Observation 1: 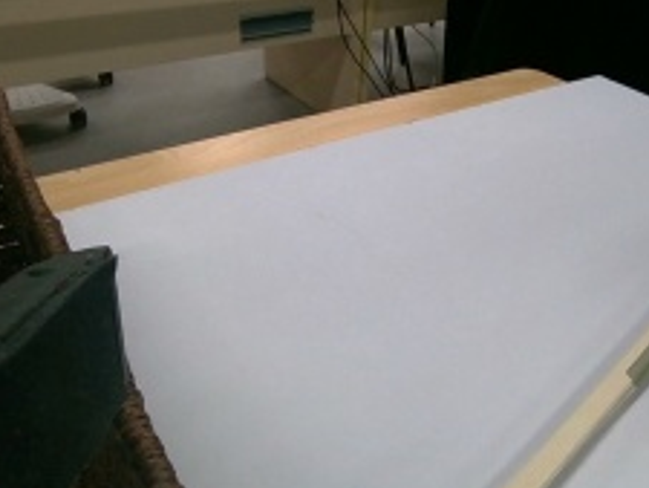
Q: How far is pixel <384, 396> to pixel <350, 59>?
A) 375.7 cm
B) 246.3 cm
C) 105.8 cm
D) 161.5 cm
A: D
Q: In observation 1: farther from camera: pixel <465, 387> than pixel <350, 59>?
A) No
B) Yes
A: A
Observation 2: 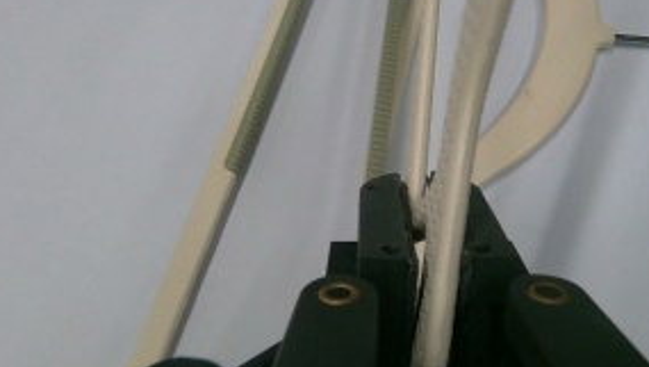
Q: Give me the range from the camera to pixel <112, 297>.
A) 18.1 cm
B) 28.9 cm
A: A
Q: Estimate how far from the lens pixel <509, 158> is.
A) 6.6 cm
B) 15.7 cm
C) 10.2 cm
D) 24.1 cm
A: B
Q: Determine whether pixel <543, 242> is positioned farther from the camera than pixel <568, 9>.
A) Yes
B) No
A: B
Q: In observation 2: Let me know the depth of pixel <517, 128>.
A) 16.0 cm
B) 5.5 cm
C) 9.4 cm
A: A
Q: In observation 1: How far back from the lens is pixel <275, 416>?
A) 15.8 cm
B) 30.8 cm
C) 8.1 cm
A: B
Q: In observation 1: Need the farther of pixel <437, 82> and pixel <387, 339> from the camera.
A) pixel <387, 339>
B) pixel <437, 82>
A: B
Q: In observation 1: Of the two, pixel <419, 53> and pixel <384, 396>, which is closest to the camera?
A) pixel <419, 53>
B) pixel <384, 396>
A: B
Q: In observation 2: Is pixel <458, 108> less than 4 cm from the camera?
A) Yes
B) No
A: B
